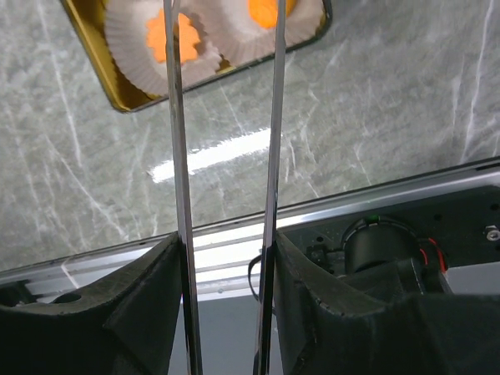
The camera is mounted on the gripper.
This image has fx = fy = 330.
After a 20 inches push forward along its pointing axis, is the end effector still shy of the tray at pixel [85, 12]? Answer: nope
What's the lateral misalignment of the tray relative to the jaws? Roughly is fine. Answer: Roughly 4 inches left for the tray.
